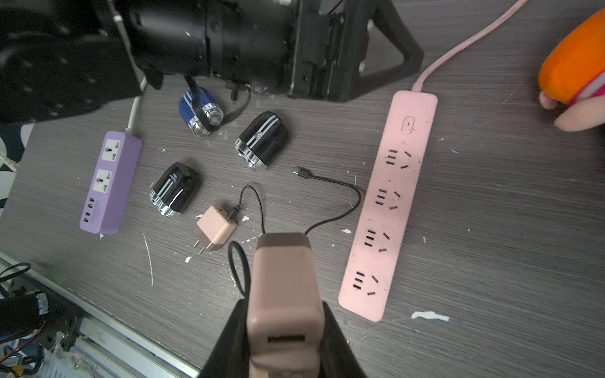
**Question:** Can you tell how far the pink power strip at pixel (391,188) is from the camera?
**Answer:** 0.223m

**Question:** Length of the pink power strip at pixel (391,188)?
**Answer:** 0.229m

